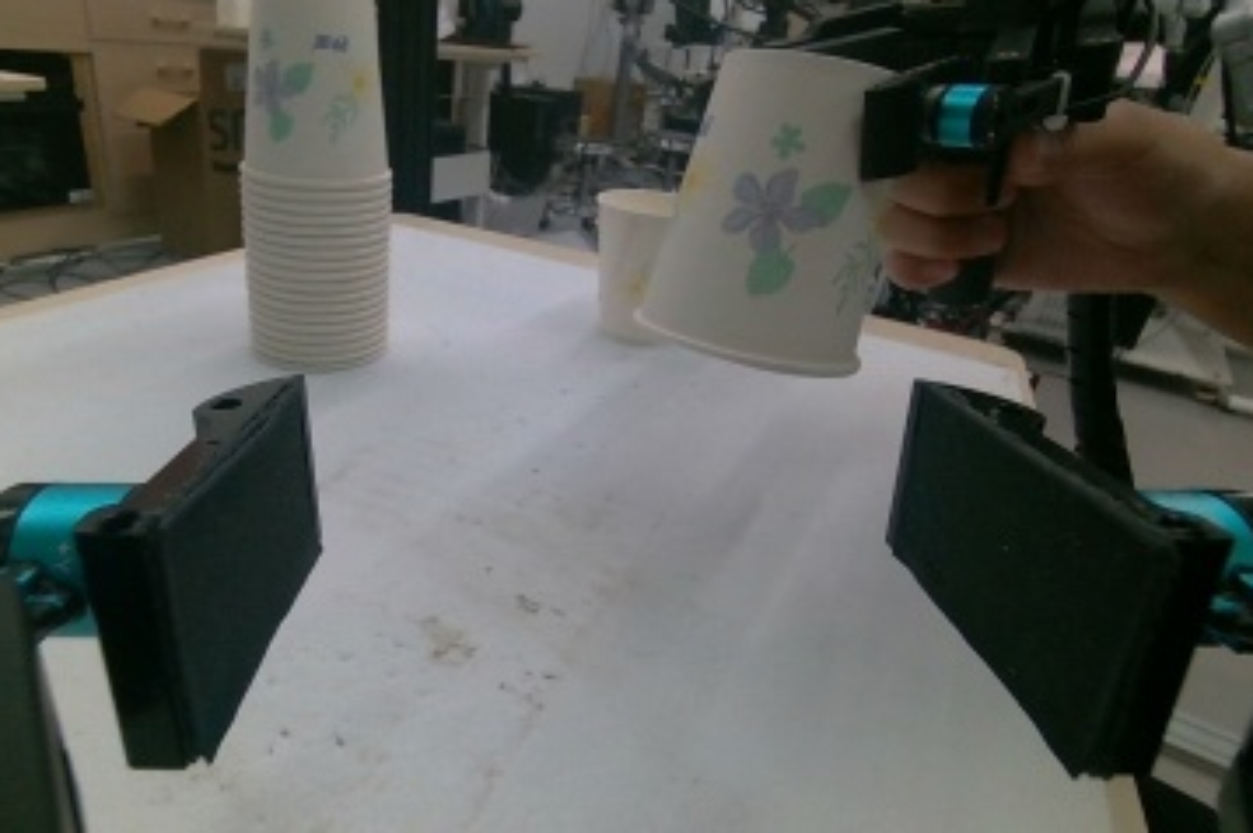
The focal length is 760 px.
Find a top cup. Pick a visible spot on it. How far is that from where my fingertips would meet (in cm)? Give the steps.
Where the fingertips would meet: pixel (600, 462), depth ≈ 11.4 cm
Top cup: pixel (316, 117), depth ≈ 33.8 cm
Forward = object depth − fingertip depth = 33.8 − 11.4 = 22.4 cm
Right of the fingertips ≈ -10.7 cm
Down from the fingertips ≈ -13.9 cm
Straight-line distance = √(forward² + right² + down²) = √(22.4² + (-10.7)² + (-13.9)²) = 28.5 cm
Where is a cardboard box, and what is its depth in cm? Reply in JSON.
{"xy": [194, 124], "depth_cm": 239.3}
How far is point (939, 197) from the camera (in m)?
0.263
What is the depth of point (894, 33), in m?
0.249
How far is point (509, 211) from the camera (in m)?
3.488
